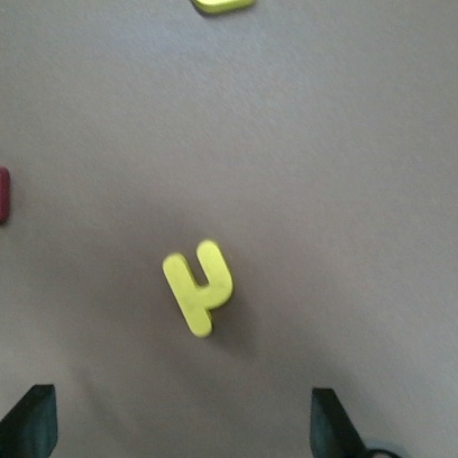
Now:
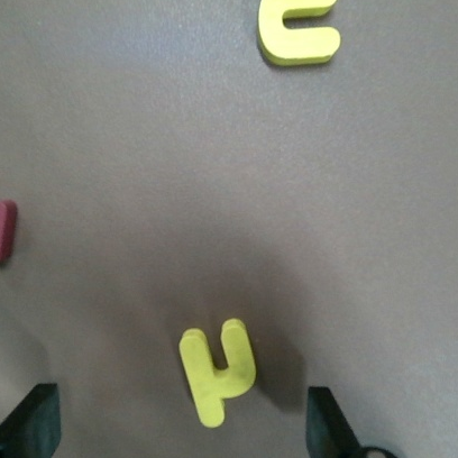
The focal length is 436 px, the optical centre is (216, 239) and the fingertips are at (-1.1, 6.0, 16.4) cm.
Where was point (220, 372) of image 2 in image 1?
[201, 287]
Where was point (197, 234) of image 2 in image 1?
[165, 171]
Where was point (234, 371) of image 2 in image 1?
[213, 283]
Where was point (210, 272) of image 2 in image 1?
[181, 202]
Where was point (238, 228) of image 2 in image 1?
[200, 161]
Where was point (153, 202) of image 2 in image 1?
[123, 149]
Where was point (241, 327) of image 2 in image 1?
[215, 245]
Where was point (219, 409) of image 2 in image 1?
[205, 318]
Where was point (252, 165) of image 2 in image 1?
[201, 104]
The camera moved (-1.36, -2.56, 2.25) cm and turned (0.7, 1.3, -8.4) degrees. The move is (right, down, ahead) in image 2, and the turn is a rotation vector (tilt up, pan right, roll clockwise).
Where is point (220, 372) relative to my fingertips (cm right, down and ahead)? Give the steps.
Match in image 1: (201, 287)
Lens distortion: small
Without the rotation = (201, 287) rotated by (-0.7, -1.3, 8.4) degrees = (184, 289)
Shift in y = 289 − 372 = -83 px
Pixels from centre = 289 − 239 = 50 px
Depth = (focal length × move down − pixels from centre × move ahead) / shift = (436 × (-2.56) − 50 × 2.25) / (-83) = (-1116.16 − 112.5) / (-83) = -1228.66 / (-83) = 14.8 cm
Right of the camera = (x − centre x) × depth / focal length = (220 − 216) × 14.8 / 436 = 0.1 cm
Down from the camera = (y − centre y) × depth / focal length = (372 − 239) × 14.8 / 436 = 4.5 cm
Offset = (right, down, depth) − fingertips = (0.1, 4.5, 14.8) − (-1.1, 6.0, 16.4) = (1.2, -1.5, -1.6) cm
Would closing now pinch that exact spot? maybe
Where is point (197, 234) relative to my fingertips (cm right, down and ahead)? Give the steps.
Match in image 1: (165, 171)
Lens distortion: small
Without the rotation = (165, 171) rotated by (-0.7, -1.3, 8.4) degrees = (165, 169)
Shift in y = 169 − 234 = -65 px
Pixels from centre = 169 − 239 = -70 px
Depth = (focal length × move down − pixels from centre × move ahead) / shift = (436 × (-2.56) − (-70) × 2.25) / (-65) = (-1116.16 − (-157.5)) / (-65) = -958.66 / (-65) = 14.7 cm
Right of the camera = (x − centre x) × depth / focal length = (197 − 216) × 14.7 / 436 = -0.6 cm
Down from the camera = (y − centre y) × depth / focal length = (234 − 239) × 14.7 / 436 = -0.2 cm
Offset = (right, down, depth) − fingertips = (-0.6, -0.2, 14.7) − (-1.1, 6.0, 16.4) = (0.5, -6.2, -1.7) cm
Would closing now pinch that exact spot? no
